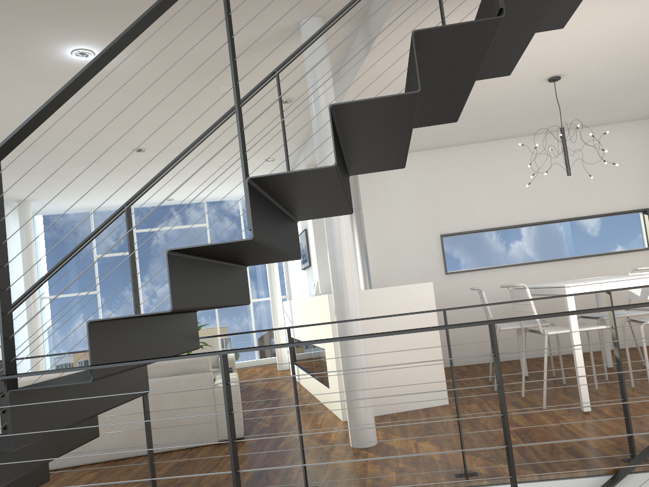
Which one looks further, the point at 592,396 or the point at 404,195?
the point at 404,195

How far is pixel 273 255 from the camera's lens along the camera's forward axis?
206cm

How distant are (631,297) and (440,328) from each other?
3.65 meters

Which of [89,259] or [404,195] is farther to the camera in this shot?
[89,259]

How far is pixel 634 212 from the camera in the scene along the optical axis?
5.52 meters

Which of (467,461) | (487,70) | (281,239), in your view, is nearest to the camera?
(281,239)

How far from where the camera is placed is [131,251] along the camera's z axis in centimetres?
247

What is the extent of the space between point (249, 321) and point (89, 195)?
273cm

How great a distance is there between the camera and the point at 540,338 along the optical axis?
5.53m

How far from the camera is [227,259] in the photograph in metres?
2.02

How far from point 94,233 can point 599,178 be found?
16.0 ft

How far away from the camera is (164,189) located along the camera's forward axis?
23.0 ft

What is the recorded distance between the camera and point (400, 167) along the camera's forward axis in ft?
7.79

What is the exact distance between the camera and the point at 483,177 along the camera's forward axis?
18.6ft

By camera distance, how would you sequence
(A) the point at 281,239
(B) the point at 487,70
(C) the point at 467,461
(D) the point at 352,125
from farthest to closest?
(C) the point at 467,461, (B) the point at 487,70, (A) the point at 281,239, (D) the point at 352,125

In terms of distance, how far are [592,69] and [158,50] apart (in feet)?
9.69

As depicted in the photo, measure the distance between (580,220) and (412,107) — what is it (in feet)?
15.2

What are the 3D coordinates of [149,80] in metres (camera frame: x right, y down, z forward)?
(-1.17, -1.19, 3.76)

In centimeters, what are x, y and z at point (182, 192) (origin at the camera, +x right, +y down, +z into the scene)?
(-184, -85, 728)

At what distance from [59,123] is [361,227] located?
8.43 feet

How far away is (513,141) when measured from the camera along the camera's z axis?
5670mm

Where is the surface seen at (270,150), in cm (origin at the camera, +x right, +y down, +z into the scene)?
(-56, -111, 581)

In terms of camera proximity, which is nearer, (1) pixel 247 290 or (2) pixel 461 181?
(1) pixel 247 290
